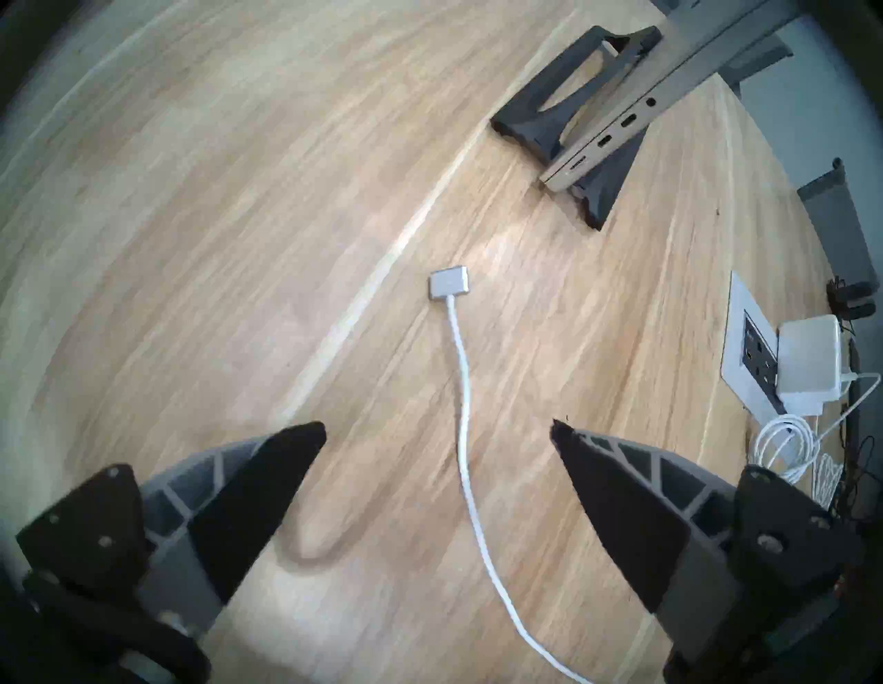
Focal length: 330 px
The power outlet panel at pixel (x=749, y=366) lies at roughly 27.6 centimeters from the camera.
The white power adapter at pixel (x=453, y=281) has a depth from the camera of 15.4 centimeters.
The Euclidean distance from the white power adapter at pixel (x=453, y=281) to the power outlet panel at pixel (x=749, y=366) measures 31.8 centimeters.
